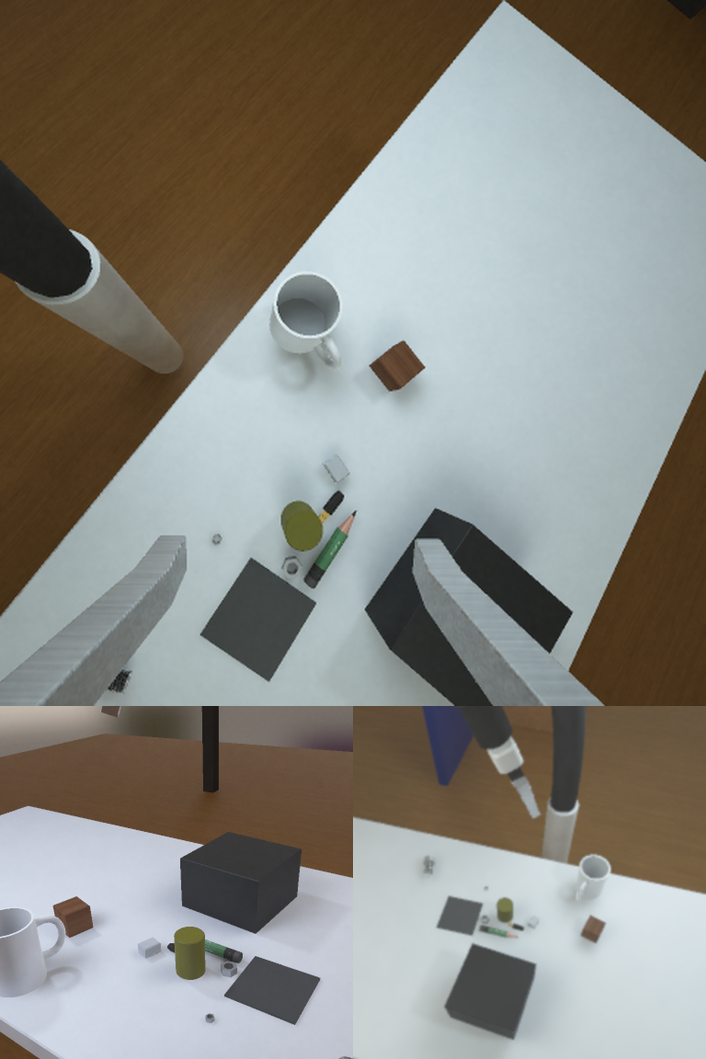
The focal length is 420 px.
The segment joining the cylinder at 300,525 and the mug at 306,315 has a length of 24 centimeters.
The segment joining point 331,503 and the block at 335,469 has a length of 4 centimeters.
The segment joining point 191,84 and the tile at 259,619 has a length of 135 centimeters.
